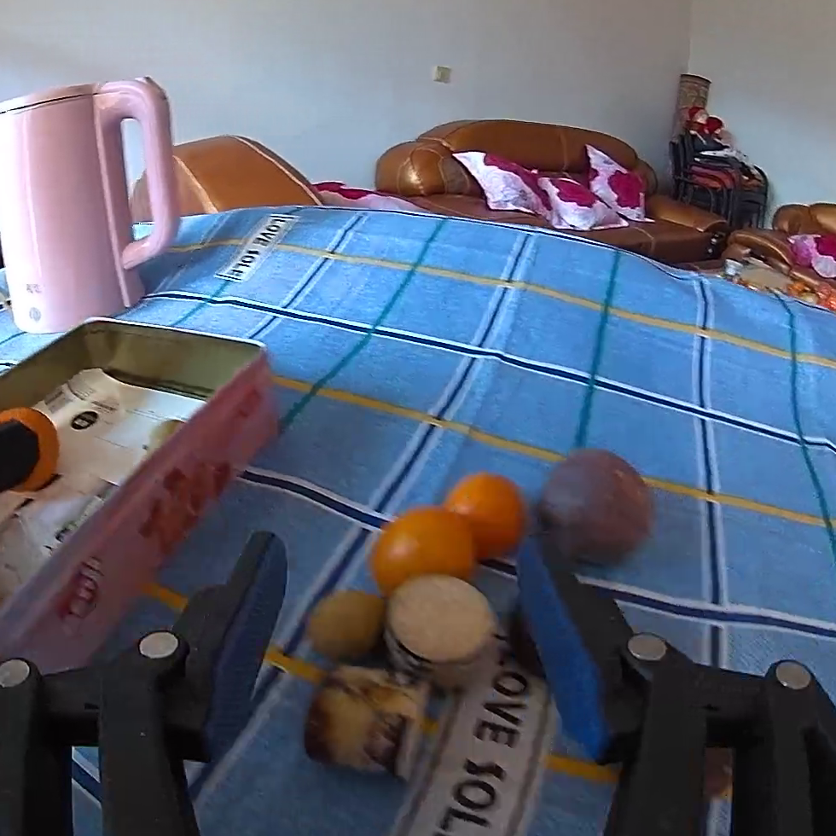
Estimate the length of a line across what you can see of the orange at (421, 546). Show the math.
True span: about 3.8 cm
Edge pixels: (370, 557), (473, 537)
Span in pixels = sqrt((473 - 370)^2 + (557 - 537)^2) = 105 px
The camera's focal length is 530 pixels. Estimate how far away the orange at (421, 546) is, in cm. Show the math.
Depth = focal length * true span / span in pixels = 530 * 3.8 / 105 = 19.2 cm
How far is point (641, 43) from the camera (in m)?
2.90
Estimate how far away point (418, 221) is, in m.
0.45
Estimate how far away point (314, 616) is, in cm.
16.5
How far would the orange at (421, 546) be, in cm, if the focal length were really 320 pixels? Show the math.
Depth = focal length * true span / span in pixels = 320 * 3.8 / 105 = 11.6 cm
